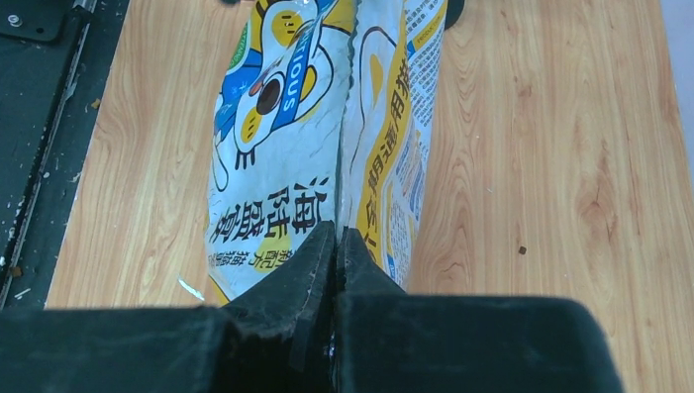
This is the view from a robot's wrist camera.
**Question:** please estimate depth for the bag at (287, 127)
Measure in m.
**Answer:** 0.215 metres

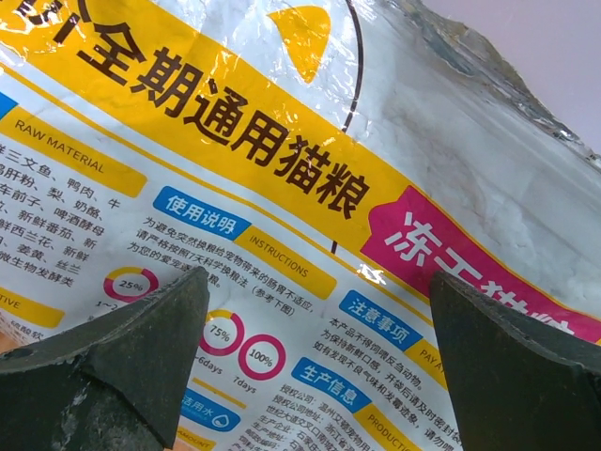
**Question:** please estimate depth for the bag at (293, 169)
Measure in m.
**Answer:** 0.136 metres

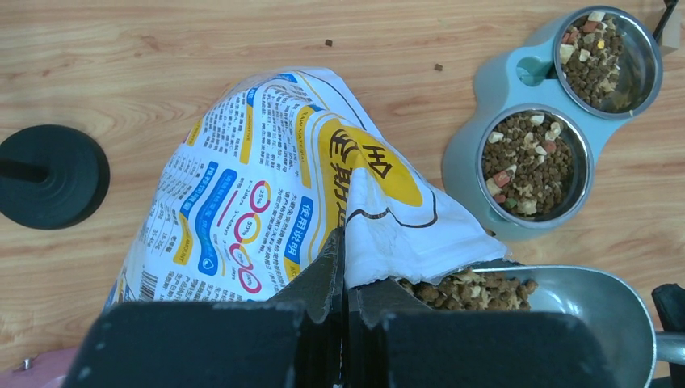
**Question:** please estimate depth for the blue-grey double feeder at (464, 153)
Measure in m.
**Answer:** 0.377 metres

